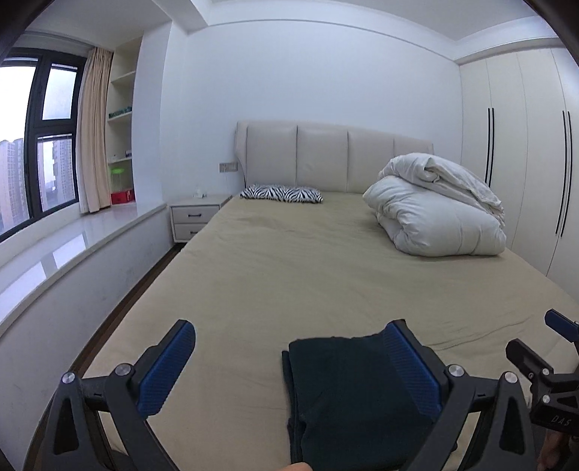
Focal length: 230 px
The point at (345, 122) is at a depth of 194.9 centimetres.
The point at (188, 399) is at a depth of 24.3 centimetres.
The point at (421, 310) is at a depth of 49.2 centimetres.
